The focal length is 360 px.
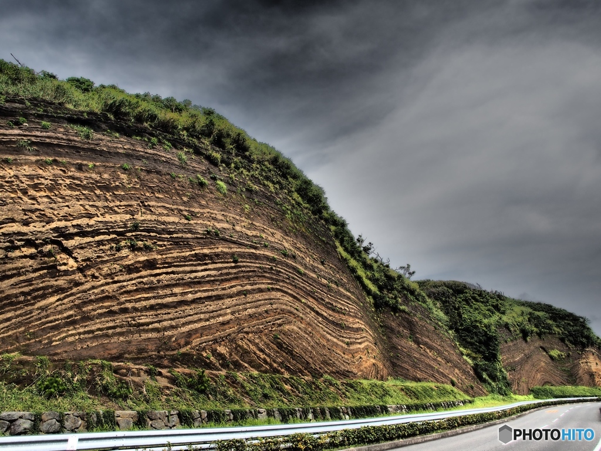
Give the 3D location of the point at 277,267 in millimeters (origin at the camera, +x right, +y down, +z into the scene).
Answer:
(-1066, 1929, 16328)

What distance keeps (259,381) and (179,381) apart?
127 inches

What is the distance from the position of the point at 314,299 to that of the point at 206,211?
23.6 feet

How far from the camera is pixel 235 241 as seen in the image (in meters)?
14.9

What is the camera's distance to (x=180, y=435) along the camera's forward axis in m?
7.93

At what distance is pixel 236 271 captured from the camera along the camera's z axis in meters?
14.2

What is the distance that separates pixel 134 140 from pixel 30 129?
11.0ft

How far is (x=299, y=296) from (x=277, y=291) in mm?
1667

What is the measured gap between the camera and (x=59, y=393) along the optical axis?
8.10 meters

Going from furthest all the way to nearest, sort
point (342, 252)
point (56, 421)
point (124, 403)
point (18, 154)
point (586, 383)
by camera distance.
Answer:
1. point (586, 383)
2. point (342, 252)
3. point (18, 154)
4. point (124, 403)
5. point (56, 421)

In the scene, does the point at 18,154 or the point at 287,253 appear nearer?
the point at 18,154

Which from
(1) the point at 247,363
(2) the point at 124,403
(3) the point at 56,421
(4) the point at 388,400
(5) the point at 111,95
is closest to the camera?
(3) the point at 56,421

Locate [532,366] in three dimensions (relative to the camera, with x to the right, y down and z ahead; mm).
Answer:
(26157, 15906, 40031)

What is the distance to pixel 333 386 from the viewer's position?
15.7m

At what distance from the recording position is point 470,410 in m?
21.8

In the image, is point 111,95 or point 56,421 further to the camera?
point 111,95

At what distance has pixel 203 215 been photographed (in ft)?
46.8

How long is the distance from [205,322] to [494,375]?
32137 millimetres

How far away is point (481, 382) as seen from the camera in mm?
31672

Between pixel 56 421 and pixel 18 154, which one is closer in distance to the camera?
pixel 56 421

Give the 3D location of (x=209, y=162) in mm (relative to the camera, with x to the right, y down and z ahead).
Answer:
(-4259, -2917, 16578)

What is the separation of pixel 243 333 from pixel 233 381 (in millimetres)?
1740

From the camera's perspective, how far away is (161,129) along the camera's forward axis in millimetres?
15414
